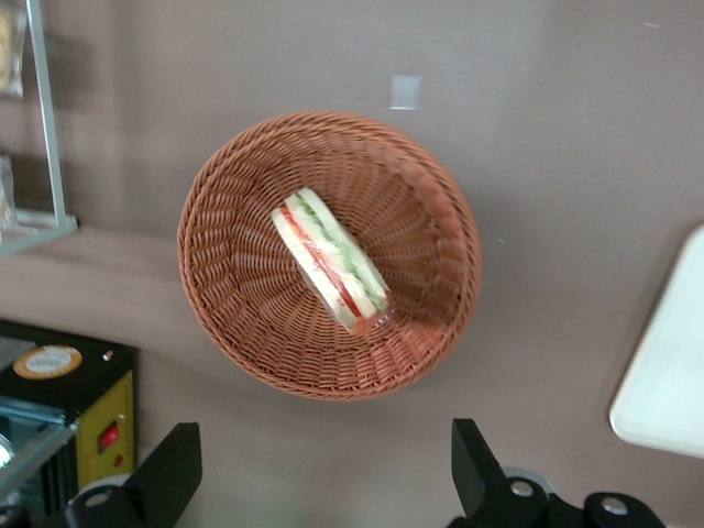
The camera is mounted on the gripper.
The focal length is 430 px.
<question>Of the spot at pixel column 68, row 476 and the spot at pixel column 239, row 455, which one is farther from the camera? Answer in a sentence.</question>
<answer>The spot at pixel column 239, row 455 sits farther back.</answer>
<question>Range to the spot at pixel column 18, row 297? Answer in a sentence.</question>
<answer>Its depth is about 53.0 cm.</answer>
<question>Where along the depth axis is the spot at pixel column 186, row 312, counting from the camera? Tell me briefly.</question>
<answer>51.2 cm or so.</answer>
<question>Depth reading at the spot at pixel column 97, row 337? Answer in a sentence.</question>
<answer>It's roughly 53.7 cm from the lens.</answer>
